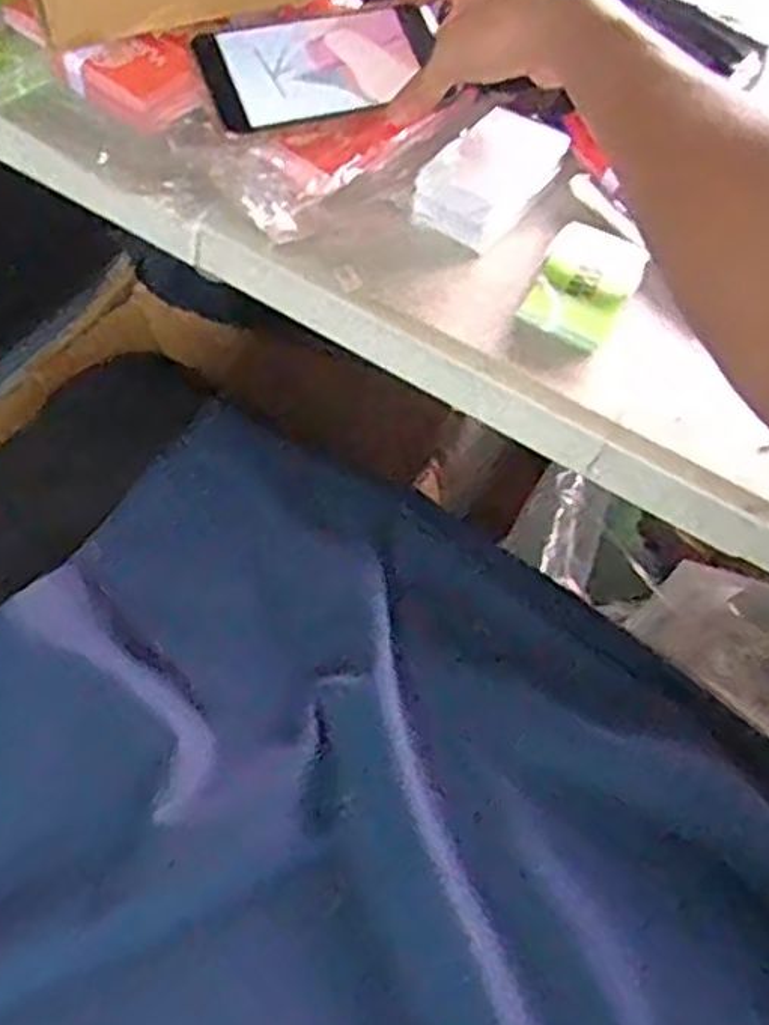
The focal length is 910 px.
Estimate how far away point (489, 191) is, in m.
0.551
